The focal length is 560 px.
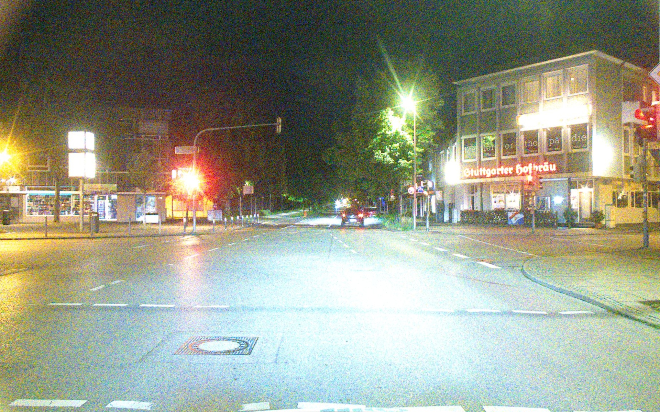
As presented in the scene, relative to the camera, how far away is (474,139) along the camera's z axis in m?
41.7

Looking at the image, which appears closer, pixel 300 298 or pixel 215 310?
pixel 215 310

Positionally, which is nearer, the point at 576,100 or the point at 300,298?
the point at 300,298

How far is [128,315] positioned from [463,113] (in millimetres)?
36043

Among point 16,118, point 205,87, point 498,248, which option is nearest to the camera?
point 498,248

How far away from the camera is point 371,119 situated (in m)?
39.9

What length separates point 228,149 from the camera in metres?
57.0

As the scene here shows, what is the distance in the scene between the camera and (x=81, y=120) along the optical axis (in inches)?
1694

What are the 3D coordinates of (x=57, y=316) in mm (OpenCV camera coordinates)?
(-3764, 1477, 7519)

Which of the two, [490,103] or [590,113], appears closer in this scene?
[590,113]

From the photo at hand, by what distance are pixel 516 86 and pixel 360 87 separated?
10895mm

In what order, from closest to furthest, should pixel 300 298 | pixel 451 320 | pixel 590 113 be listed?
1. pixel 451 320
2. pixel 300 298
3. pixel 590 113

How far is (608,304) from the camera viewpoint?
28.8 feet

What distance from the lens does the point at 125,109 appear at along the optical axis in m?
51.4

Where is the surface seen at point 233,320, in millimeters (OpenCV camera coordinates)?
(-1346, 1482, 7320)

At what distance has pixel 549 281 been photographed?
11172 millimetres

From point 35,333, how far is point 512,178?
34.6 metres

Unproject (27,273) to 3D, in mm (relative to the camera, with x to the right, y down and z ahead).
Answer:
(-7159, 1570, 12898)

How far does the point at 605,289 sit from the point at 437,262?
20.1 feet

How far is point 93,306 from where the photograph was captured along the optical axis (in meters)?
8.28

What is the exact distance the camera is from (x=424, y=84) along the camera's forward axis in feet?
130

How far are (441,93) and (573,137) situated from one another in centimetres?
952

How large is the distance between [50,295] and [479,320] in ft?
22.9
